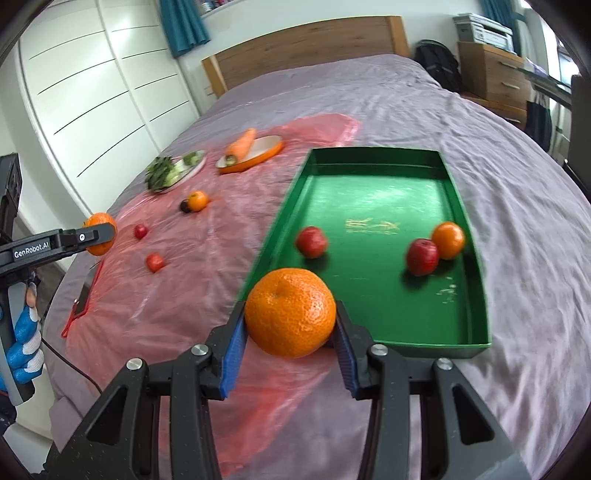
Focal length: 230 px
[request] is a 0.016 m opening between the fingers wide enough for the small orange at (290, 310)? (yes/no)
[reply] no
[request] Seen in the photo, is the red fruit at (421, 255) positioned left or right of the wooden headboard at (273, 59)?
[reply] right
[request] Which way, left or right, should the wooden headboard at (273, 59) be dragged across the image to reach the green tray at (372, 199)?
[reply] right
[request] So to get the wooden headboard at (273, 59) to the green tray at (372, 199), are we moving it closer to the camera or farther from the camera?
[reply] closer
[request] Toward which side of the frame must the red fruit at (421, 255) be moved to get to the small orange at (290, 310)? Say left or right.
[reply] left
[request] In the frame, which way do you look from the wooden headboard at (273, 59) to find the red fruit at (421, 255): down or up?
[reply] down
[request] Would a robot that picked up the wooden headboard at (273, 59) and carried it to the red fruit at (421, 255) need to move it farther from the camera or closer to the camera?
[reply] closer
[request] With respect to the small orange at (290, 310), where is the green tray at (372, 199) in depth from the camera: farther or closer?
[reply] farther
